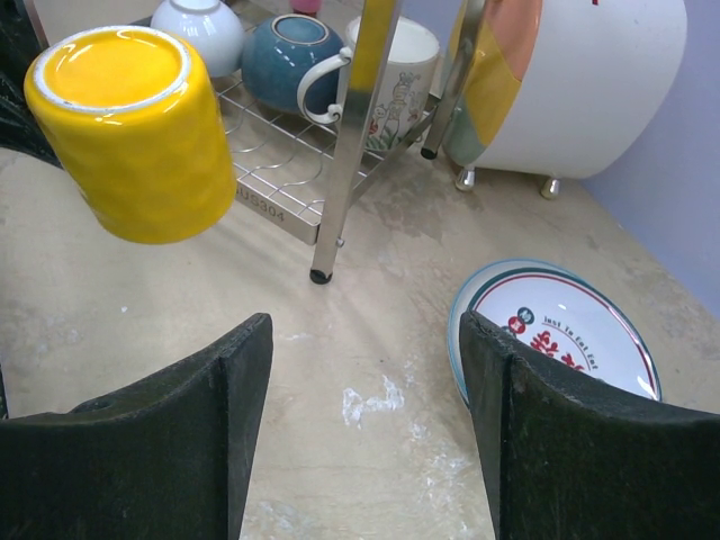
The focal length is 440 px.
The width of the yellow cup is 81mm.
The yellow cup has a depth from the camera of 199mm.
